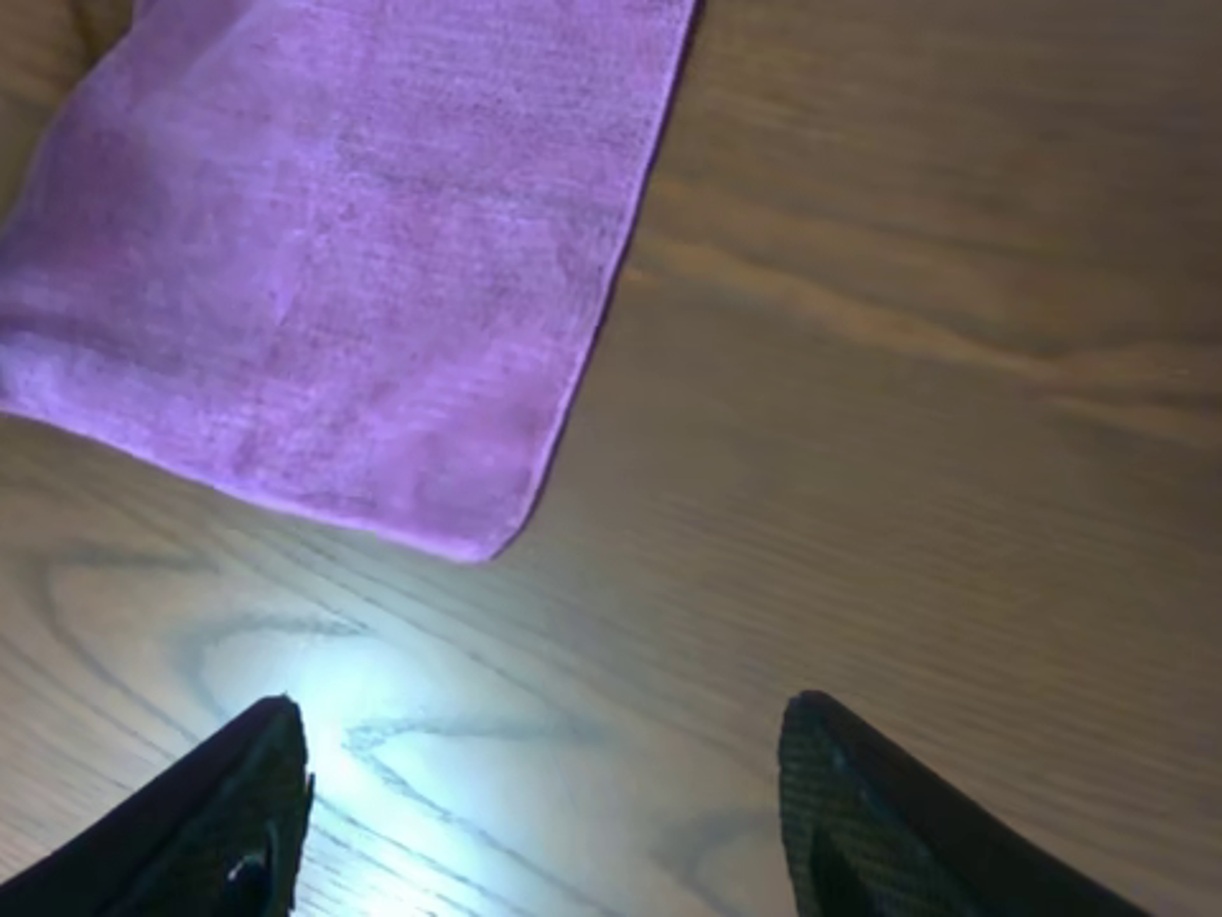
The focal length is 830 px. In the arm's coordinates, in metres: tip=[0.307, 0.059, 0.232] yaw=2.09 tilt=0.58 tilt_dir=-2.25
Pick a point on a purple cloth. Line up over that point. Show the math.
Purple cloth: pixel (288, 294)
Spot straight below the gripper: (676, 606)
Offset right in the image ≈ -0.175 m
Offset up in the image ≈ 0.137 m
Image right, in the arm's axes = (cos(yaw), sin(yaw)) = (cos(2.09), sin(2.09)) = (-0.496, 0.868)
Image up, in the arm's axes = (-sin(yaw), cos(yaw)) = (-0.868, -0.496)
Move = offset right * image right + offset up * image up = -0.175 * (-0.496, 0.868) + 0.137 * (-0.868, -0.496) = (-0.032, -0.220) m
Target = tip + move = (0.307, 0.059) + (-0.032, -0.220) = (0.275, -0.161) m
Distance to move = sqrt((-0.032)^2 + (-0.220)^2) = 0.222 m
Lined up before the move (within 0.02 m)? 0.222 >= 0.02, so no
